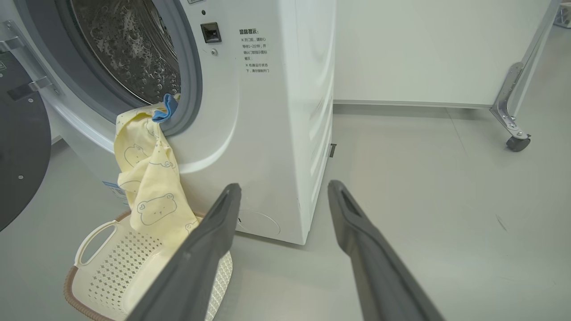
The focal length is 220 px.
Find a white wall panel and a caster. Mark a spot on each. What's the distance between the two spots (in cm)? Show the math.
White wall panel: pixel (423, 53), depth ≈ 68.8 cm
Caster: pixel (517, 144), depth ≈ 65.4 cm
Gap in the image plane ≈ 40.2 cm
Depth gap = 68.8 - 65.4 = 3.4 cm
Straight-line distance = sqrt(gap in the image plane^2 + depth gap^2) = sqrt(40.2^2 + 3.4^2) = 40.3 cm
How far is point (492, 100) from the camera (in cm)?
74.1
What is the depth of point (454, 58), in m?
0.68
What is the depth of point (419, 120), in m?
0.83
